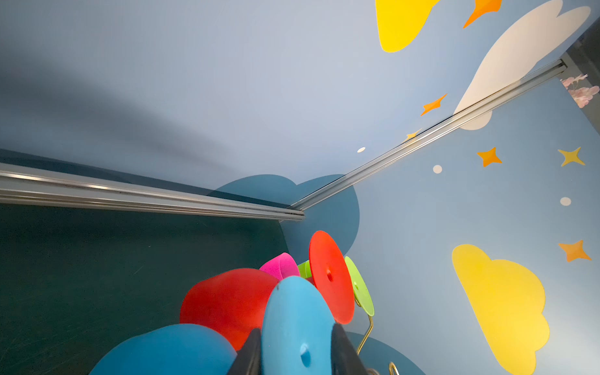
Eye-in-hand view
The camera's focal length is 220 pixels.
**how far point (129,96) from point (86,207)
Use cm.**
16

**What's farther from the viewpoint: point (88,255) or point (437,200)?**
point (437,200)

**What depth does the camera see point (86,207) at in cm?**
29

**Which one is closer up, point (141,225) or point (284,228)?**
point (141,225)

